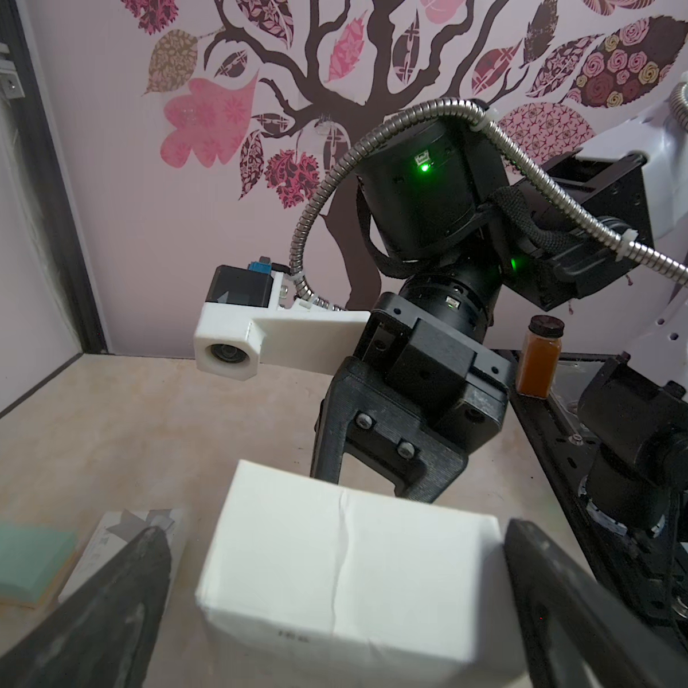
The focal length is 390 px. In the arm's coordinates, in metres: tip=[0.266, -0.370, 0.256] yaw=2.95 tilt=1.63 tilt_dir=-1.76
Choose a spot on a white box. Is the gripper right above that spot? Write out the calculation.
White box: at (349, 583)
Where the gripper would land: (333, 546)
Gap right in the picture: about 0.004 m
Gap up in the picture: about -0.010 m
Picture right, in the arm's axes = (cos(yaw), sin(yaw)) = (cos(2.95), sin(2.95)) = (-0.982, 0.190)
Picture up, in the arm's axes = (-sin(yaw), cos(yaw)) = (-0.190, -0.982)
Move = gap right * picture right + gap up * picture up = 0.004 * (-0.982, 0.190) + (-0.010) * (-0.190, -0.982) = (-0.002, 0.011) m
New position = tip + move = (0.266, -0.370) + (-0.002, 0.011) = (0.264, -0.359) m
Distance to move = sqrt((-0.002)^2 + 0.011^2) = 0.011 m
Lined up (within 0.02 m)? 0.011 < 0.02, so yes
